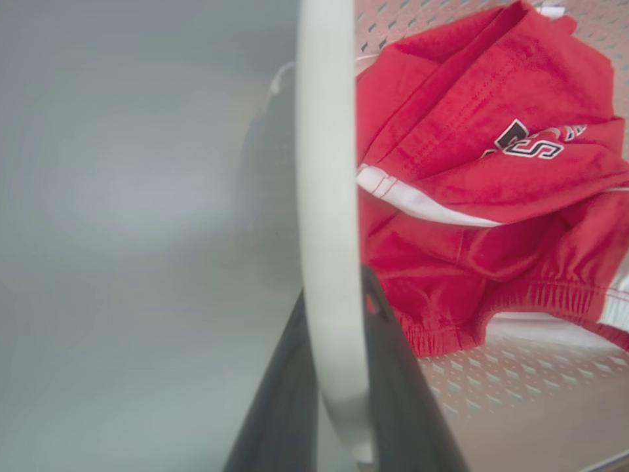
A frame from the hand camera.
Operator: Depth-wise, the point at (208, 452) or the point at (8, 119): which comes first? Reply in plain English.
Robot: The point at (8, 119) is closer to the camera.
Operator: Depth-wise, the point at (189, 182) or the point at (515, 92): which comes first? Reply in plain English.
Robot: The point at (515, 92) is closer to the camera.
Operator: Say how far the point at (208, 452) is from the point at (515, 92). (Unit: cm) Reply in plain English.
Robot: Looks like 31.3 cm.
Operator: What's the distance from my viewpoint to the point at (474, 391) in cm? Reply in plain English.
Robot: The camera is 16.4 cm from the point at (474, 391).
